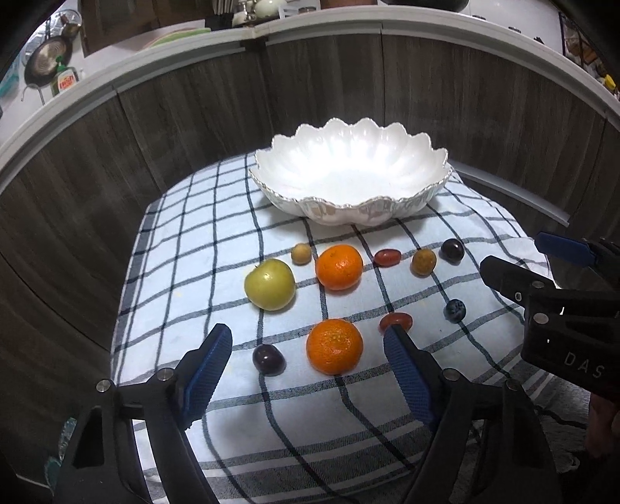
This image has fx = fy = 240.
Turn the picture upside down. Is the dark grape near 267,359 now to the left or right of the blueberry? right
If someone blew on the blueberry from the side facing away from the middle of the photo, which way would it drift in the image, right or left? left
